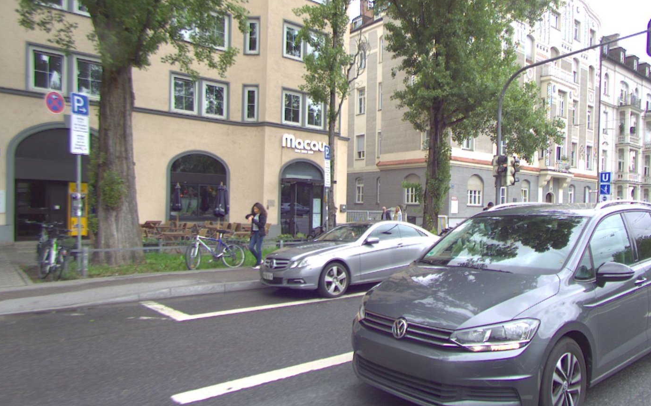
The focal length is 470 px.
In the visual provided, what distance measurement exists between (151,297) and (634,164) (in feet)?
181

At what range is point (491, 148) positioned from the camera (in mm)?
33036

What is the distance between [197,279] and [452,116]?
13133mm

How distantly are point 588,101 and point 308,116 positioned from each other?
29.8 meters

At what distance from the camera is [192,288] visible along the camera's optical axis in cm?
889

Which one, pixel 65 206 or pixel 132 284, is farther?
pixel 65 206

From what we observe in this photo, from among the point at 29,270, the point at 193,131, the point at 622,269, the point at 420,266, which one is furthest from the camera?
the point at 193,131

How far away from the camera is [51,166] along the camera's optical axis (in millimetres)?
17491

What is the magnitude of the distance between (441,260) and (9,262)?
42.1 ft

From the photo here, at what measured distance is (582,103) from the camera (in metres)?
41.3

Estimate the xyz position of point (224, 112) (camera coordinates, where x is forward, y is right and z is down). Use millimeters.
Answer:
(21306, -4450, -3871)

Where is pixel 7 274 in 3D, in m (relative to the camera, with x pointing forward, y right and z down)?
(10.46, -6.76, 1.49)

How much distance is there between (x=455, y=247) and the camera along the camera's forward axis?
4.79 metres

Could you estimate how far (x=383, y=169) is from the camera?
3584cm

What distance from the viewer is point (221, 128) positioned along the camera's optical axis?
21.1 metres

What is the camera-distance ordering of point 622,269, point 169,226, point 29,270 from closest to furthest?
point 622,269 → point 29,270 → point 169,226

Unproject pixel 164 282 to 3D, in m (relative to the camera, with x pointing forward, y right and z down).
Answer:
(9.15, -3.07, 1.47)

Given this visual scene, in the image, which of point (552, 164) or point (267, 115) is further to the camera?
point (552, 164)

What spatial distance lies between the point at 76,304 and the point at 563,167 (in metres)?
38.0

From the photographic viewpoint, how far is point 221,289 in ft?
30.2

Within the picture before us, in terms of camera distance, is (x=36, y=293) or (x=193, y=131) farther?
(x=193, y=131)

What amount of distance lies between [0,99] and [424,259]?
17374 mm

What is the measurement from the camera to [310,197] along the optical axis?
891 inches
